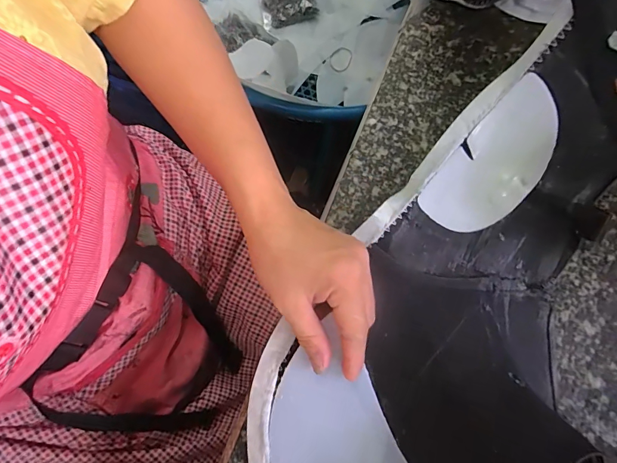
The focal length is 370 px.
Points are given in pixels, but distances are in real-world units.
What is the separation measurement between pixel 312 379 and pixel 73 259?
0.162 meters

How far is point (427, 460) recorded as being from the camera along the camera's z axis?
231 millimetres

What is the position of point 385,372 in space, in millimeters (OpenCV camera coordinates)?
(52, 95, 252)

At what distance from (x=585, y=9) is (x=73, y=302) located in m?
0.407

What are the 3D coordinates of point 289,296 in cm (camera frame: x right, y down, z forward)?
(-1.1, 3.9, 22.4)

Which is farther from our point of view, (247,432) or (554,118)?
(554,118)

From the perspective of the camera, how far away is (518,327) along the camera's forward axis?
26.3 centimetres

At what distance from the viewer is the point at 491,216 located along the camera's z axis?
29.2cm

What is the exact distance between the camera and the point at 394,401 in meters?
0.247

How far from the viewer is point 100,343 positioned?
308 mm

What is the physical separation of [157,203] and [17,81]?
20.7 cm

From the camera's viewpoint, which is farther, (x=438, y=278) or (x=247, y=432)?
(x=438, y=278)

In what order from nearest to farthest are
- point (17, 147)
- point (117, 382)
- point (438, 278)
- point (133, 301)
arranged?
point (17, 147), point (438, 278), point (133, 301), point (117, 382)

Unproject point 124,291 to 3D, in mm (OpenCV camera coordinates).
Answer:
(-157, 51, 318)

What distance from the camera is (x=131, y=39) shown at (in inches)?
9.64

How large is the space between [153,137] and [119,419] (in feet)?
0.935

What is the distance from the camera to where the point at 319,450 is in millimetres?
237

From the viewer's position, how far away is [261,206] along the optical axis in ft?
0.753

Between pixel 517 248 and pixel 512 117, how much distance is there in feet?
0.340

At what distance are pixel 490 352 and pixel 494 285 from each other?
4.8 cm

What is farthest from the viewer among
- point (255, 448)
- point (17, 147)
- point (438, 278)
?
point (438, 278)

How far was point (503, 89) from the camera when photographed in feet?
0.970

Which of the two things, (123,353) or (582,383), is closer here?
(582,383)
